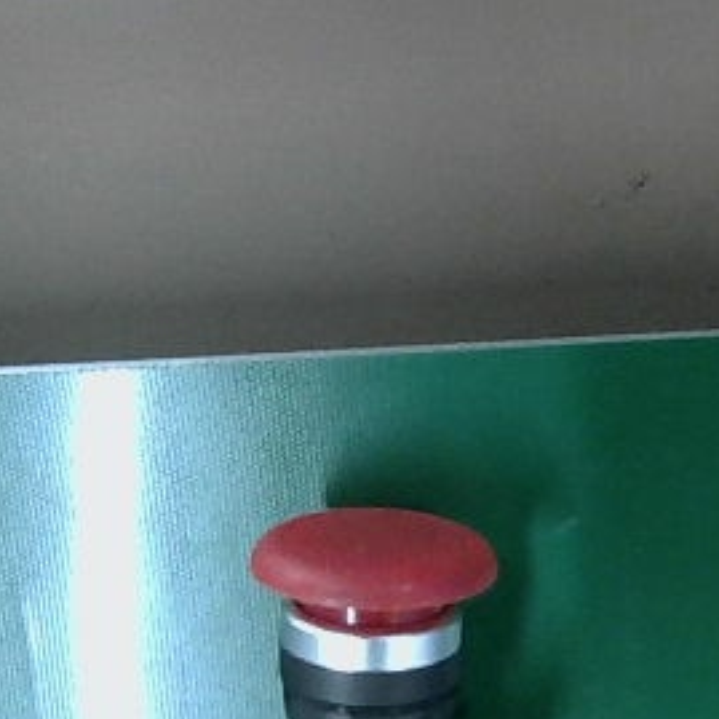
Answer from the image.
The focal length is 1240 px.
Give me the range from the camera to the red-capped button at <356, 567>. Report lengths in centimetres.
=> About 19.2 centimetres
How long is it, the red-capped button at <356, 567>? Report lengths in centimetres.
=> About 3.9 centimetres
